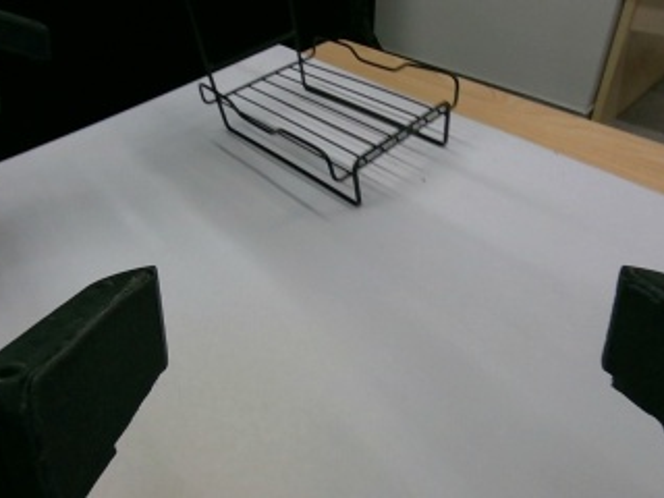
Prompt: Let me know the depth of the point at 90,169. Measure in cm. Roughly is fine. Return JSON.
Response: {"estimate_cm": 45}

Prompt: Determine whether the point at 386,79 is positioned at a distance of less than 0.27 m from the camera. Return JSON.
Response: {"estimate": false}

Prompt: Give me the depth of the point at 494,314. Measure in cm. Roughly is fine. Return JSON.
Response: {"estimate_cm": 27}

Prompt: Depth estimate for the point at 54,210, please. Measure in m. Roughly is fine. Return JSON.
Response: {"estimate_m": 0.40}

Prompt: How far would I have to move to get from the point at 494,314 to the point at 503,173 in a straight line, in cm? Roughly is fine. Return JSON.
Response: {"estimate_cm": 14}

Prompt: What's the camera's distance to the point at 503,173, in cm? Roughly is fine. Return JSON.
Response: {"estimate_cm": 36}

